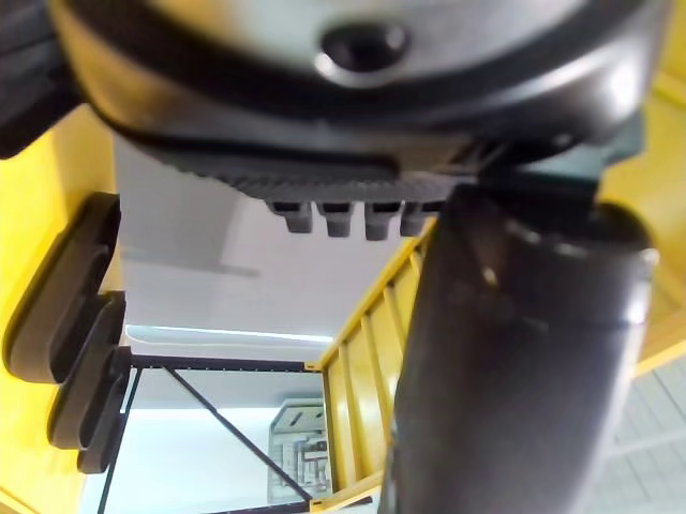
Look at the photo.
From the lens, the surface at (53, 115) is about 82 mm away.
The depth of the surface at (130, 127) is 45 mm.
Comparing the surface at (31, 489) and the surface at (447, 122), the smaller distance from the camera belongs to the surface at (447, 122).
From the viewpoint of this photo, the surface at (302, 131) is 43 mm away.
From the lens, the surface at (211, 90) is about 40 mm away.
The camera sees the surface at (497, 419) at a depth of 48 mm.
